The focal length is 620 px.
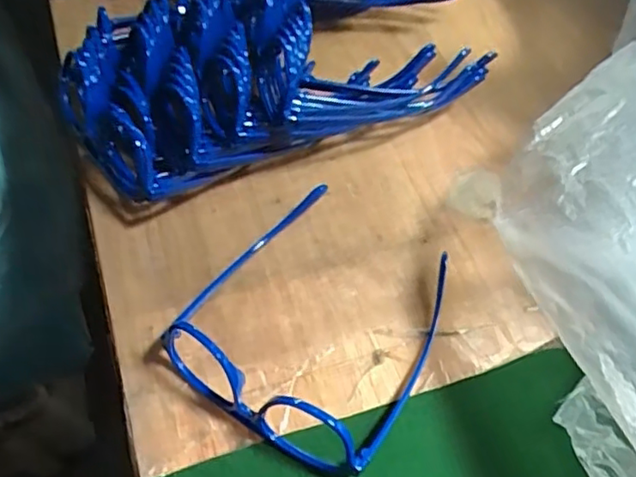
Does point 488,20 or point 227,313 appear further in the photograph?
point 488,20

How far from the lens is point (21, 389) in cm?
76.4

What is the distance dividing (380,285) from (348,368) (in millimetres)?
54

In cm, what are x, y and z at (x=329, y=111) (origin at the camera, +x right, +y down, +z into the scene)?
(0.7, -7.6, 37.5)

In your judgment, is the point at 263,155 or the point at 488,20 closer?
the point at 263,155

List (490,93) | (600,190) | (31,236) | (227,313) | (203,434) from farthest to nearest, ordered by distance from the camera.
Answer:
1. (31,236)
2. (490,93)
3. (227,313)
4. (203,434)
5. (600,190)

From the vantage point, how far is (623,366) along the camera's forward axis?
248 mm

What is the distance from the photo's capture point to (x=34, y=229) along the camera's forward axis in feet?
2.200

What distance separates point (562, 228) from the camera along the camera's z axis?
27.1cm

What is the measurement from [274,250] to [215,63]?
0.410 ft

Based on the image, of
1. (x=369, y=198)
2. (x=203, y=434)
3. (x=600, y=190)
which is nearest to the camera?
(x=600, y=190)

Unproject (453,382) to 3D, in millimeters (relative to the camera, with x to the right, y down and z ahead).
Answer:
(73, 77, 326)

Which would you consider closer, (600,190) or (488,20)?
(600,190)

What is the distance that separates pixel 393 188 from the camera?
392mm

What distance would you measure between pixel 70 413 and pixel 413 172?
29.04 inches

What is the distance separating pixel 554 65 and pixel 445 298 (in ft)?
0.760

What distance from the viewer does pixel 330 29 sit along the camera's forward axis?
18.29 inches

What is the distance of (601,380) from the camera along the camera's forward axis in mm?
248

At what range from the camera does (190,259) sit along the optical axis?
1.210 feet

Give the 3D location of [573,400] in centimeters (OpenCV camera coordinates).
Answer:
(13.0, 8.2, 30.7)

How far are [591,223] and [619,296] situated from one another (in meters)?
0.037

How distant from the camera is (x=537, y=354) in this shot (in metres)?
0.330

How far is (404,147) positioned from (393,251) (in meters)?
0.086
